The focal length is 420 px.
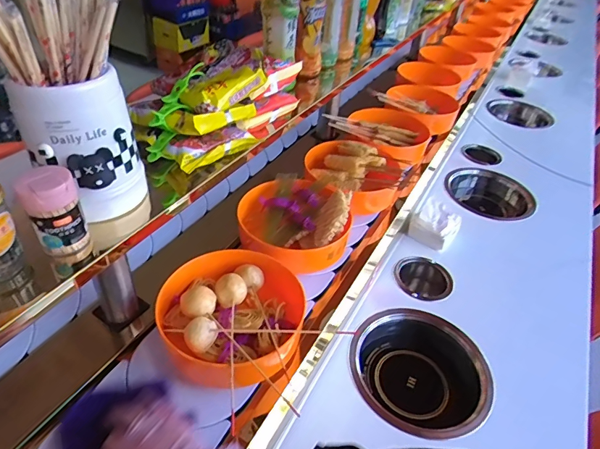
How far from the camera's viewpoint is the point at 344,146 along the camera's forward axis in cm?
89.8

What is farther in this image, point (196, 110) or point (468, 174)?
point (468, 174)

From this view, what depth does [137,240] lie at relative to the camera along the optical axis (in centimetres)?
67.4

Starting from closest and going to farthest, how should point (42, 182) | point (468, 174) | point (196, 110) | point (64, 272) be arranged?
point (42, 182)
point (64, 272)
point (196, 110)
point (468, 174)

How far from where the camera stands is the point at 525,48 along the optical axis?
1.97 m

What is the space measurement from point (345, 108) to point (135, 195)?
0.85 m

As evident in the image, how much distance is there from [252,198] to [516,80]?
145.6 centimetres

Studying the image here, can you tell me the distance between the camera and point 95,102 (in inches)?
16.65

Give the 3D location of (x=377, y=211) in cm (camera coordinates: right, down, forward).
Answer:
(15.7, -2.6, 85.8)

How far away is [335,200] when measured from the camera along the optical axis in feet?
2.42

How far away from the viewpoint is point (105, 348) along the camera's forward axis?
610mm

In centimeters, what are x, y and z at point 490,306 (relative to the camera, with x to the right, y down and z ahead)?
(51.1, 22.0, 113.3)

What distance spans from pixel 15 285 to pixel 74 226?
0.08 metres

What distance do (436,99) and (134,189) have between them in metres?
0.93

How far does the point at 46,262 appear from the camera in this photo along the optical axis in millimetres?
452

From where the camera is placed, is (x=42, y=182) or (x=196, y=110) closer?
(x=42, y=182)

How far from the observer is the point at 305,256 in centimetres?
68.5

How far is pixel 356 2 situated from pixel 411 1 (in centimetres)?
39.0

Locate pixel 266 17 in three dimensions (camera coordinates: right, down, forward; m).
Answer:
(-0.057, -0.353, 0.719)

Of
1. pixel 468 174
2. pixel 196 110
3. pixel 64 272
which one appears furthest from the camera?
pixel 468 174

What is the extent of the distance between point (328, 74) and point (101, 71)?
572 millimetres

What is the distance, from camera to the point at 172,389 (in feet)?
1.80

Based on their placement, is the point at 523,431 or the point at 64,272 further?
the point at 523,431
